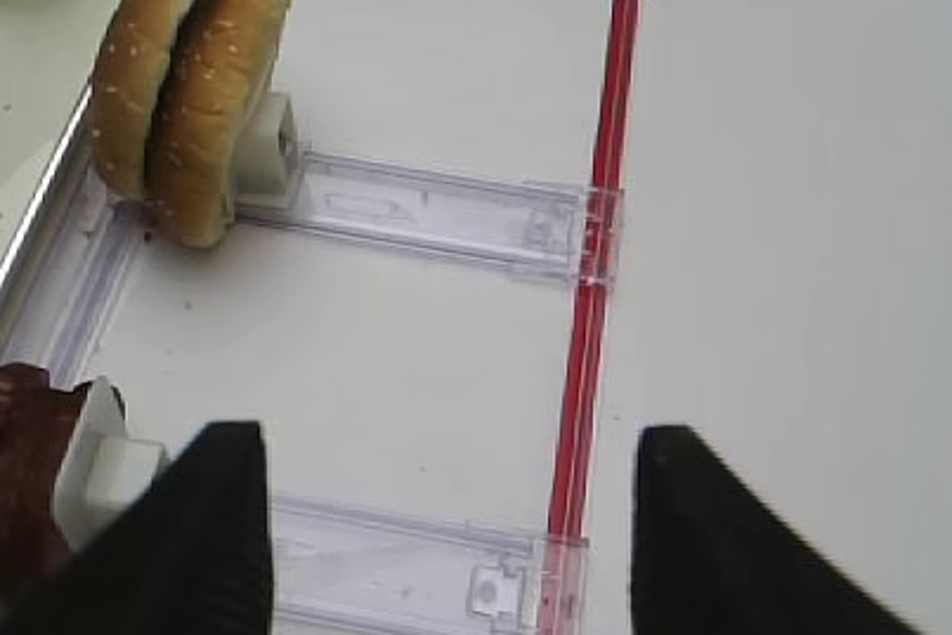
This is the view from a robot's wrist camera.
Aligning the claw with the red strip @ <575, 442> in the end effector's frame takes 4.0 cm to the right and 13.1 cm down.
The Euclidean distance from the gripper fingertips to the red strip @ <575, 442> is 25.0 cm.
